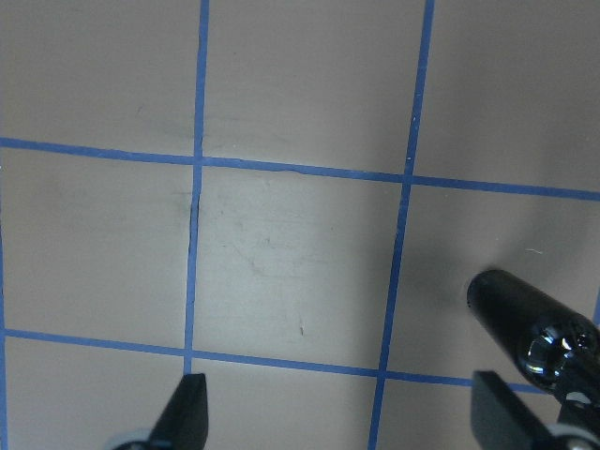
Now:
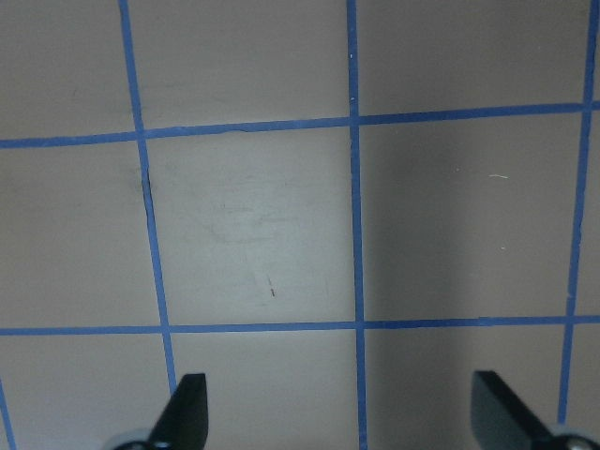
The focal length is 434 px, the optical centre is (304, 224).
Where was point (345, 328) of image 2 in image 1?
[366, 375]
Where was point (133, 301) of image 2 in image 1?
[160, 321]
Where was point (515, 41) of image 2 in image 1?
[567, 130]
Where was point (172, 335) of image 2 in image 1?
[194, 359]
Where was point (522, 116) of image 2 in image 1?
[564, 199]
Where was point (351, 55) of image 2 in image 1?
[414, 118]
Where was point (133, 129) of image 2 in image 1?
[191, 154]
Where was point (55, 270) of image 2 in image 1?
[86, 280]
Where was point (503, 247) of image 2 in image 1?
hidden
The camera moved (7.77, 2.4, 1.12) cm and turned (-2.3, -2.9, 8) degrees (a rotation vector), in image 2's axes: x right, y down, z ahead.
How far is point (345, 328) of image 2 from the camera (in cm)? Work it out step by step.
Same point in image 1: (366, 375)
Lens distortion: small
With the camera's turn undone = (366, 375) rotated by (2.3, 2.9, -8) degrees = (407, 346)
Shift in x = 407 − 345 = 62 px
Pixels from centre = 407 − 304 = 103 px
Depth = (focal length × move right − pixels from centre × move ahead) ÷ shift = (434 × 7.77 − 103 × 1.12) ÷ 62 = (3372.18 − 115.36) ÷ 62 = 3256.82 ÷ 62 = 52.5 cm
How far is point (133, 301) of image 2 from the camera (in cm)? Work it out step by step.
Same point in image 1: (160, 321)
Lens distortion: small
With the camera's turn undone = (160, 321) rotated by (2.3, 2.9, -8) degrees = (198, 319)
Shift in x = 198 − 133 = 65 px
Pixels from centre = 198 − 304 = -106 px
Depth = (focal length × move right − pixels from centre × move ahead) ÷ shift = (434 × 7.77 − (-106) × 1.12) ÷ 65 = (3372.18 − (-118.72)) ÷ 65 = 3490.9 ÷ 65 = 53.7 cm
